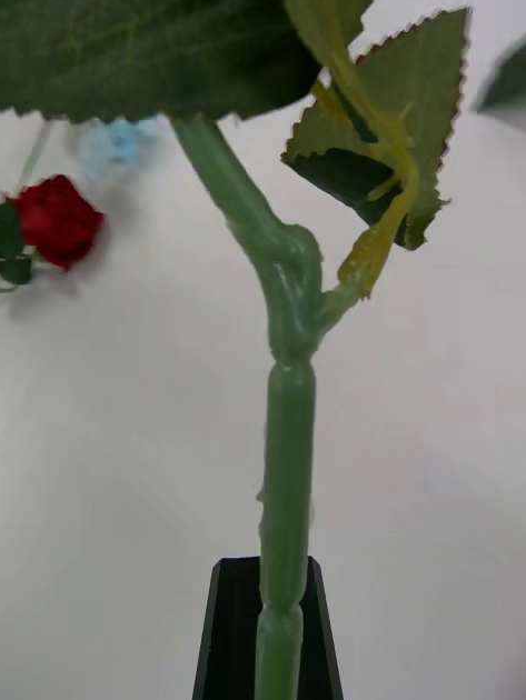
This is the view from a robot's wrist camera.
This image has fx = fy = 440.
1. Looking at this photo, what's the depth of the spot at 496,403? Answer in millimetres.
267 mm
2. How far away from the viewer does the spot at 27,556 sit? Answer in millimetres.
360 mm
3. please estimate depth for the spot at 316,442
Answer in millimetres.
302 mm
4. How far off is the spot at 73,411 from whoever took this picture? Answer in millimetres.
384 mm
5. From the camera, how far is the spot at 230,437? Answer in millimetres.
324 mm
6. What's the camera's distance to the spot at 164,590? Answer in millimetres.
310 mm
7. Report the depth value at the spot at 137,640. Answer in millimetres.
307 mm
